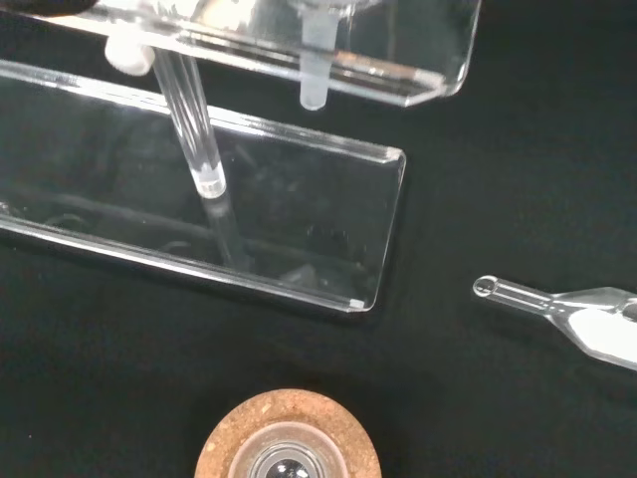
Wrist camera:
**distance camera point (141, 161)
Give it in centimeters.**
33.7

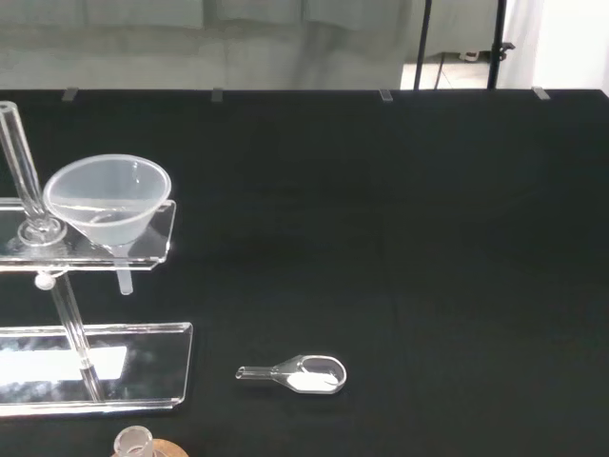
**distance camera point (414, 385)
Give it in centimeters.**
57.4

